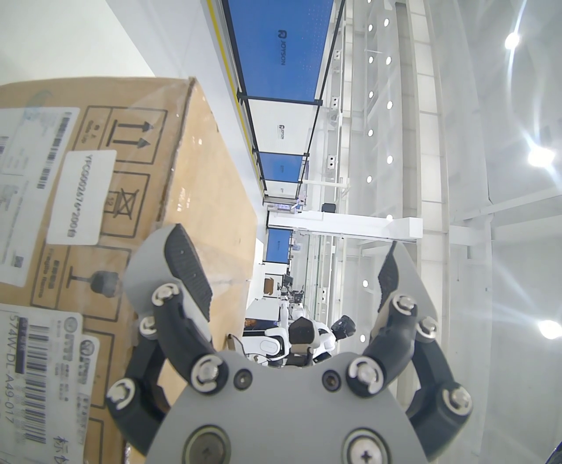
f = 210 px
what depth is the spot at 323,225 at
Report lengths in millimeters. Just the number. 5646
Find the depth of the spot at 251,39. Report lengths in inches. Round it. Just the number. 80
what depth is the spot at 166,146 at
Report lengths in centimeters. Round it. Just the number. 11
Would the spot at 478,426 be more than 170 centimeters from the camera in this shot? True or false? True.
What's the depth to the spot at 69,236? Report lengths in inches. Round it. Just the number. 4
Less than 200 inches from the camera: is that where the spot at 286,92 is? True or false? True.
